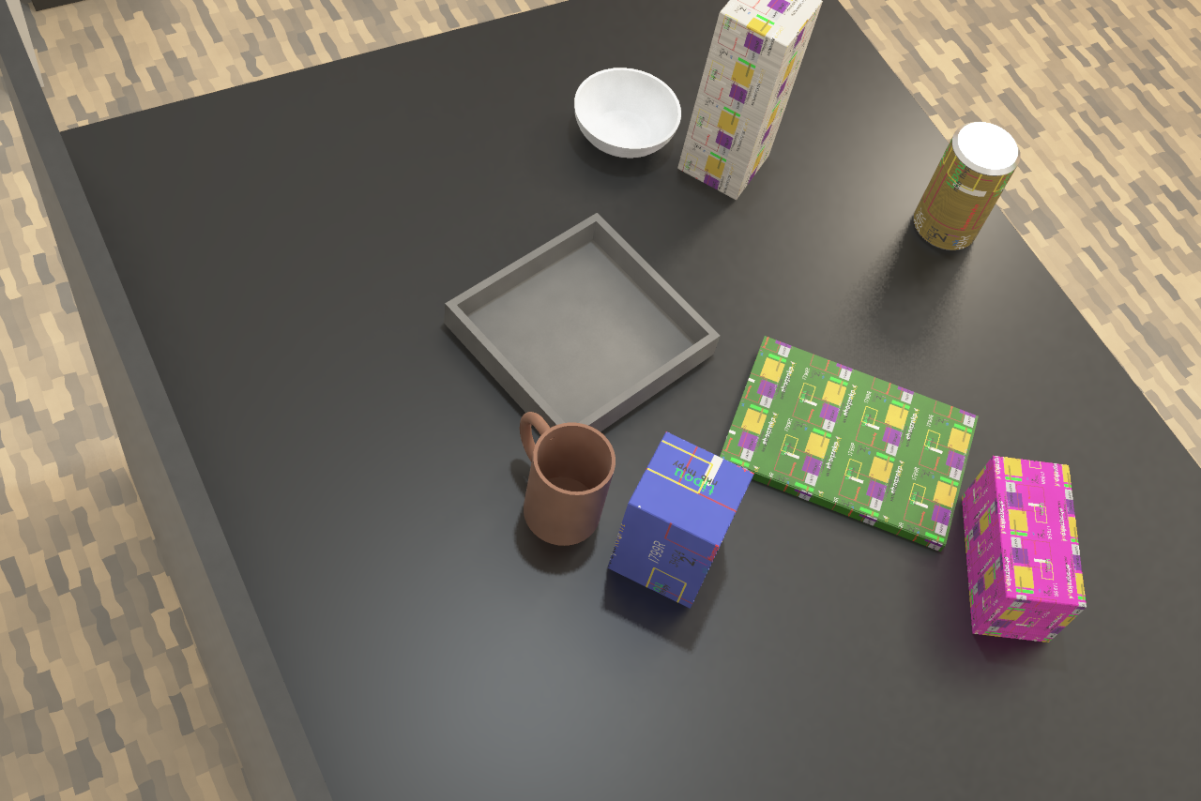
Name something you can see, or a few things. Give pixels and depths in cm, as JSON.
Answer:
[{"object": "bowl", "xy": [627, 112], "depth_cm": 143.7}, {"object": "book", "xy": [851, 443], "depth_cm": 125.3}]

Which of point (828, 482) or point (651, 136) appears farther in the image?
point (651, 136)

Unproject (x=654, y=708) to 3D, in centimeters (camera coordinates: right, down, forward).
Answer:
(4.3, 24.4, 111.3)

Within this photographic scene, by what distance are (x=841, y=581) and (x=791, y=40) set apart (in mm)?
470

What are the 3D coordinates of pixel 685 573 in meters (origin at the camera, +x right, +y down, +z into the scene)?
(0.068, 0.138, 1.118)

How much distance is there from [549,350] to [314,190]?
0.28 meters

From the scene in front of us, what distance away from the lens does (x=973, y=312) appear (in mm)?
1365

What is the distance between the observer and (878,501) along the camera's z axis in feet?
4.02

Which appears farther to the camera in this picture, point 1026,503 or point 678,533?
point 1026,503

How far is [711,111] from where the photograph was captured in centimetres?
132.7

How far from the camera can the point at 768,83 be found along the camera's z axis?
1264 millimetres

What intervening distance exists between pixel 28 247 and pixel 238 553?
1134mm

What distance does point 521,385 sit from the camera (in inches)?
47.94

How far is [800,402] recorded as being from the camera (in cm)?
126.9

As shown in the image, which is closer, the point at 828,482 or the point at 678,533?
the point at 678,533

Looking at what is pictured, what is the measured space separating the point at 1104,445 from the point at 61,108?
167.1cm

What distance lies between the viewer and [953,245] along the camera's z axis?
4.561 feet

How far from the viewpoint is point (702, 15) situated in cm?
153.1
